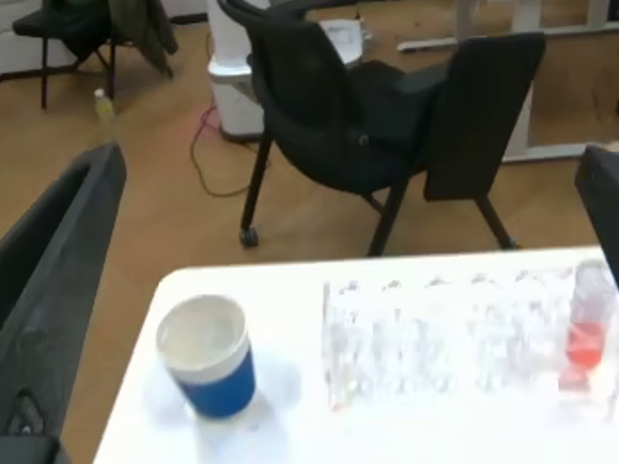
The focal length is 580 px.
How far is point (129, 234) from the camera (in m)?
1.866
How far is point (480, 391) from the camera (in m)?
0.481
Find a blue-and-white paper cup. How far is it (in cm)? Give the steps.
Location: (202, 331)
Edge pixels: (193, 299), (219, 417)
Size in the image = sqrt((219 - 193)^2 + (417 - 299)^2) = 121 px
Physical size: about 10.0 cm
Depth = focal length * physical size / size in the image = 580 * 10.0 / 121 = 47.9 cm
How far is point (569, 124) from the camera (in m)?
2.038
